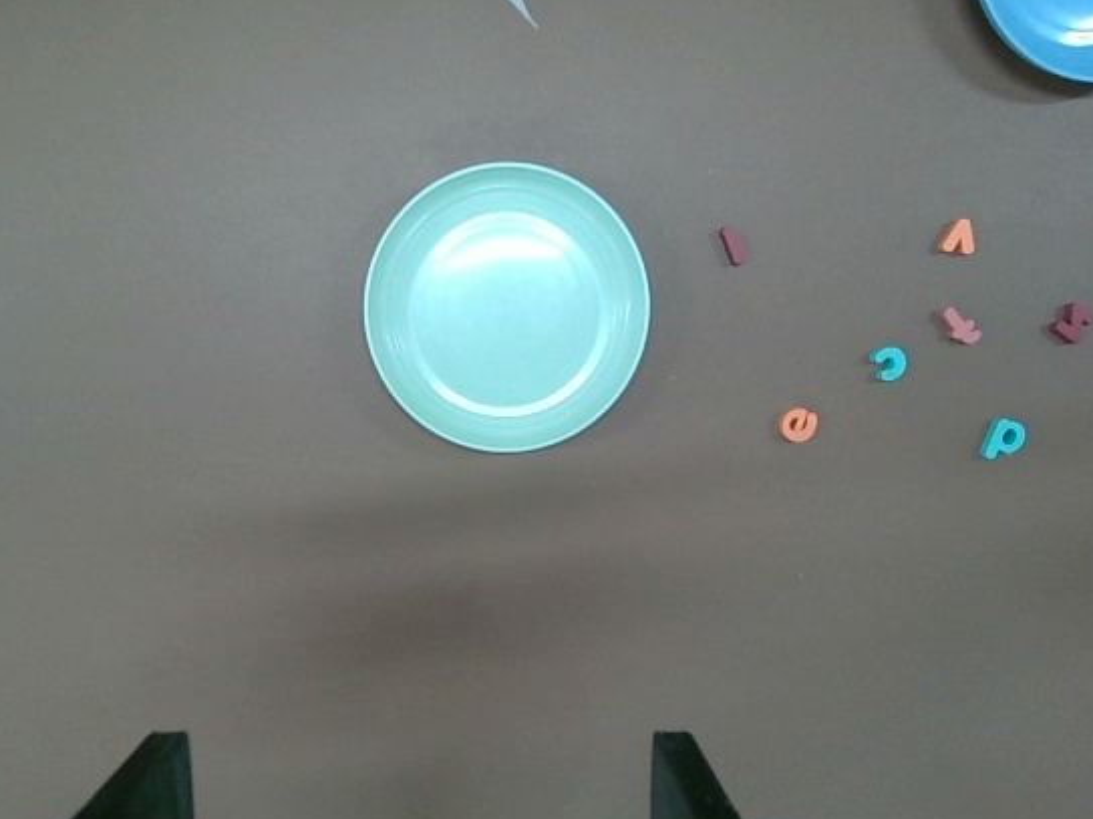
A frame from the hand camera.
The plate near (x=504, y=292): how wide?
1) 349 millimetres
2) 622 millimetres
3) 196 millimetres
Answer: 3
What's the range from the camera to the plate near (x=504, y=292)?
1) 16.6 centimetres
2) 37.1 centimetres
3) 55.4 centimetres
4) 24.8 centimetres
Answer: 3
